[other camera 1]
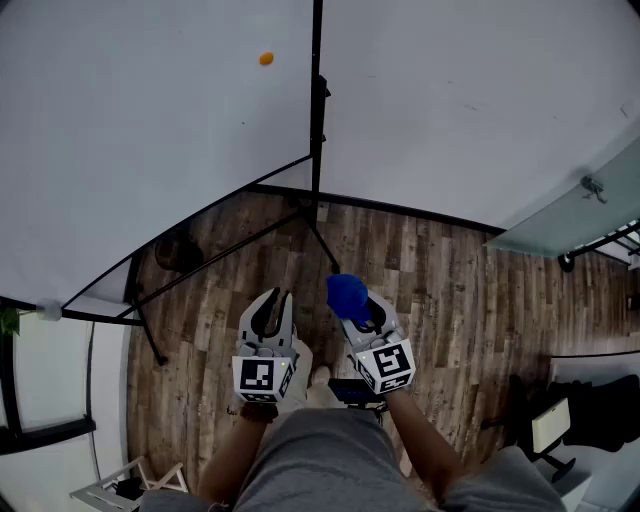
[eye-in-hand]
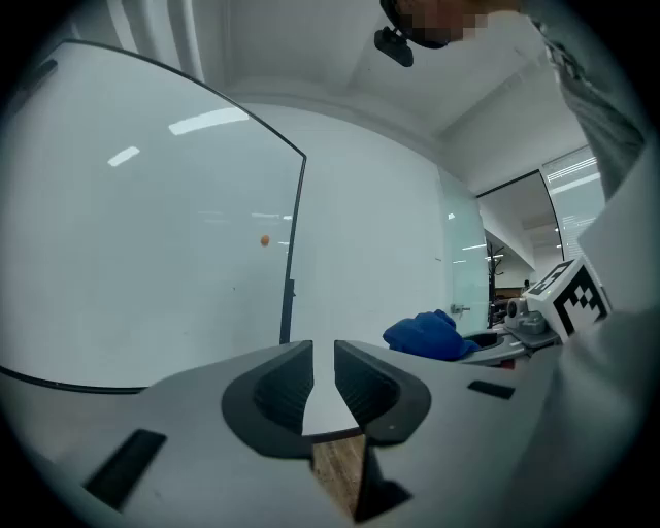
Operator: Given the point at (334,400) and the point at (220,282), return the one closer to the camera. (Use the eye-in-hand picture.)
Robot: Comparing the point at (334,400) with the point at (220,282), the nearer to the camera is the point at (220,282).
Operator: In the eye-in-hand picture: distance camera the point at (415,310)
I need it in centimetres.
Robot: The estimated depth of the point at (415,310) from the camera is 101.3 cm.
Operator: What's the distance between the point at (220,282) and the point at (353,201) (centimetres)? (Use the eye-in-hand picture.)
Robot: The point at (353,201) lies at a distance from the point at (220,282) of about 88.9 cm.
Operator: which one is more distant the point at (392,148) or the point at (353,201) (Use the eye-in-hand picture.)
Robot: Ranking the point at (392,148) and the point at (353,201) by depth, the farther comes out as the point at (392,148).
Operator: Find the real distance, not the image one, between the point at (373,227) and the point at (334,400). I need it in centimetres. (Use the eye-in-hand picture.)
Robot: The point at (373,227) and the point at (334,400) are 110.9 cm apart.
